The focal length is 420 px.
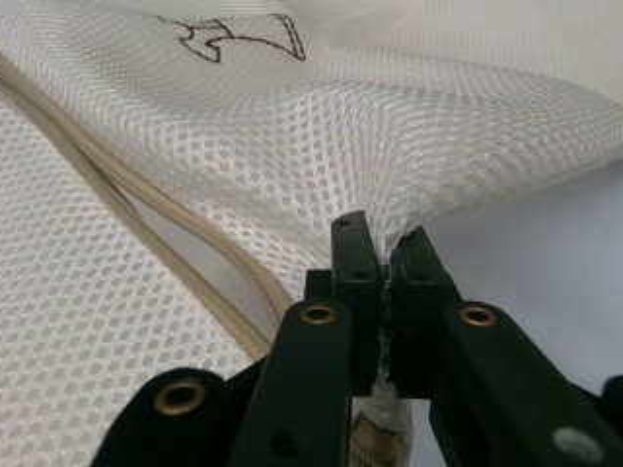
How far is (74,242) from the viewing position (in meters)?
0.15

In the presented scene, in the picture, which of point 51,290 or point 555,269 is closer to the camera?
point 51,290

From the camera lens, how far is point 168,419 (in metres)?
0.05

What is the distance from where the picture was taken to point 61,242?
14.7 cm

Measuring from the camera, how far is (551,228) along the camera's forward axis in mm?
199

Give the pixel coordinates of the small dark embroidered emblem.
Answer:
[242, 35]

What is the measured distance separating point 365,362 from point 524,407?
3.5 cm

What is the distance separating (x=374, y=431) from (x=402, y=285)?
0.105ft

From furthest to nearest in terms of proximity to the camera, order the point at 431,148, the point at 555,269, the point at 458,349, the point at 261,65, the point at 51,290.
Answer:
the point at 261,65 → the point at 555,269 → the point at 51,290 → the point at 431,148 → the point at 458,349

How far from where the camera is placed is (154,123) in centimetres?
15.4

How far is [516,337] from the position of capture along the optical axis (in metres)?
0.06

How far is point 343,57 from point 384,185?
18.9 cm

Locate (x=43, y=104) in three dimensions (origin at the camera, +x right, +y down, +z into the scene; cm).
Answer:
(-11.2, -5.4, 18.3)

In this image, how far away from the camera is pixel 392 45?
29.1 centimetres

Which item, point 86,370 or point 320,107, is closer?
point 86,370

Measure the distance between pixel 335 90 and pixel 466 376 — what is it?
10.8 centimetres

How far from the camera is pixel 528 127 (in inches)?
4.33

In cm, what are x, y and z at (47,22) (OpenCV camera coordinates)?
(-11.8, -9.5, 19.5)
